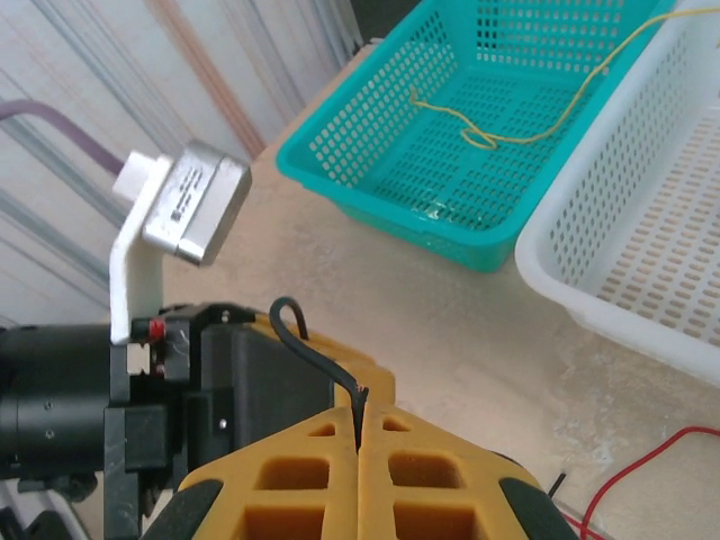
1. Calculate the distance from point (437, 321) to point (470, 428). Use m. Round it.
0.10m
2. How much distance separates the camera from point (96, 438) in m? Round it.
0.15m
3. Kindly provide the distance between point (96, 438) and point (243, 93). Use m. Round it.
0.62m
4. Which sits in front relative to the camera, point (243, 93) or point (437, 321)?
point (437, 321)
